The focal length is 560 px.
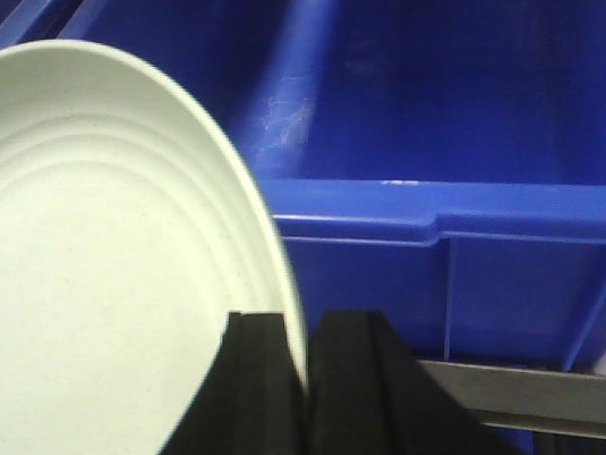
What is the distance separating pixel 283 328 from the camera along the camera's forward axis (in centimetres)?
10.8

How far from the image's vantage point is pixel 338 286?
0.978 feet

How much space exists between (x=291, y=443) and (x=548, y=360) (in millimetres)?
307

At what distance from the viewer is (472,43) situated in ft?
1.840

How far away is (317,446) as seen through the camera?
3.18 inches

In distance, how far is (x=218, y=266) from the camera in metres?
0.149

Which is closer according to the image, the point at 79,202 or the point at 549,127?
the point at 79,202

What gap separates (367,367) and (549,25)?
0.532 metres

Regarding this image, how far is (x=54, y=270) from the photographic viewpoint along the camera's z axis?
0.173m

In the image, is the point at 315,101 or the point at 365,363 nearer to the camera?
the point at 365,363

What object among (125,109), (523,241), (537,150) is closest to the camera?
(125,109)

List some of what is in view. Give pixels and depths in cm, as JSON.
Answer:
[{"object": "green plate", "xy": [80, 286], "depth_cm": 16.8}, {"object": "deep blue bin", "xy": [453, 115], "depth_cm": 50.5}]

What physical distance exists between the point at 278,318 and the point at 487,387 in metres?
0.298

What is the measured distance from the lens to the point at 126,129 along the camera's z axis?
0.528 feet

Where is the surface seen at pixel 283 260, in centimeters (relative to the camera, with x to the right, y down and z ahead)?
(-0.4, 0.7, 11.8)

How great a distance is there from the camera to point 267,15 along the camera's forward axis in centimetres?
65.6

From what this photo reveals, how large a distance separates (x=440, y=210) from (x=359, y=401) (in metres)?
0.143

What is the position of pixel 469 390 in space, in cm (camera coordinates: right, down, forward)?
(10.9, 10.6, 37.3)
